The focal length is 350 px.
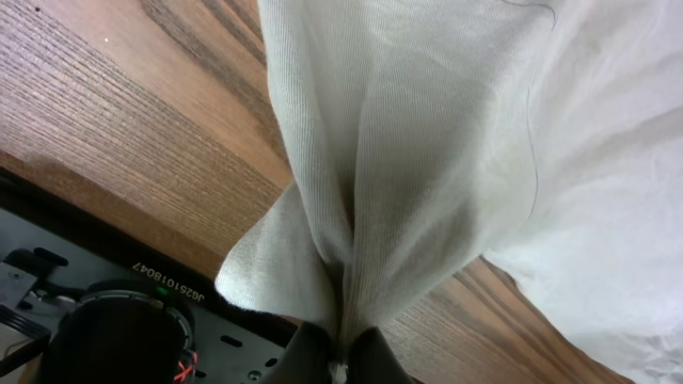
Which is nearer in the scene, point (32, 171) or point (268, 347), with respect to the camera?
point (32, 171)

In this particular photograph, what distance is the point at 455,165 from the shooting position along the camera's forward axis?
19.7 centimetres

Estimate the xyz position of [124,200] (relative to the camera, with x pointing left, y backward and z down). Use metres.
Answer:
(0.123, -0.193, 0.004)

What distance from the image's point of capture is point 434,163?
0.630 feet

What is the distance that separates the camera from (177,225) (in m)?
0.206

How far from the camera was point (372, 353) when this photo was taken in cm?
6.4

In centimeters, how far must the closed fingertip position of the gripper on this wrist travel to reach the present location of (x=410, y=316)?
19.7

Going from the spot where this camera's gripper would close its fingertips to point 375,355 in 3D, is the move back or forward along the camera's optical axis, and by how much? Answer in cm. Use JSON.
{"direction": "back", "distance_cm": 3.2}

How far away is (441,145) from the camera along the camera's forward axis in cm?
19.1

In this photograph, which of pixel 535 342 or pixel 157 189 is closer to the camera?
pixel 157 189

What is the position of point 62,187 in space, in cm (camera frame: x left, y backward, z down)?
(15.1, -18.5, -0.3)

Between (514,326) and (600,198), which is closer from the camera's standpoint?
(600,198)

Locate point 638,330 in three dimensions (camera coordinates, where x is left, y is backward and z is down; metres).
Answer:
(-0.227, -0.262, 0.105)

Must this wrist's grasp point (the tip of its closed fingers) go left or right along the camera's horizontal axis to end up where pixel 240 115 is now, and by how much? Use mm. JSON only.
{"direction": "left", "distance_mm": 52}

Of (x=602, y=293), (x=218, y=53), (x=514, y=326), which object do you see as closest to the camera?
(x=218, y=53)

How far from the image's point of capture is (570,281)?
0.834ft

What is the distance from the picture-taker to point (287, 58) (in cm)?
15.5

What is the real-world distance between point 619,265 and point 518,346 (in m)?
0.114

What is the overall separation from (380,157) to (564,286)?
0.605 ft

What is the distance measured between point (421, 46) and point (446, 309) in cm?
20.0

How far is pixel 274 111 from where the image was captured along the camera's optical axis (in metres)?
0.176

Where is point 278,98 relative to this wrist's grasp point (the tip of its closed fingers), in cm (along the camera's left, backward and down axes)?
(3.0, -7.2, -7.9)

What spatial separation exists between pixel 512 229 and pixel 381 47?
0.152 meters

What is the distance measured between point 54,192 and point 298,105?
0.471 ft

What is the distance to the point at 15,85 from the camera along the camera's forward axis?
158mm

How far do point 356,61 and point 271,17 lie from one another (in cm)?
4.5

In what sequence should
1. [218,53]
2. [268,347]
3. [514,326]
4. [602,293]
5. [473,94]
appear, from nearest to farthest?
1. [218,53]
2. [473,94]
3. [268,347]
4. [602,293]
5. [514,326]
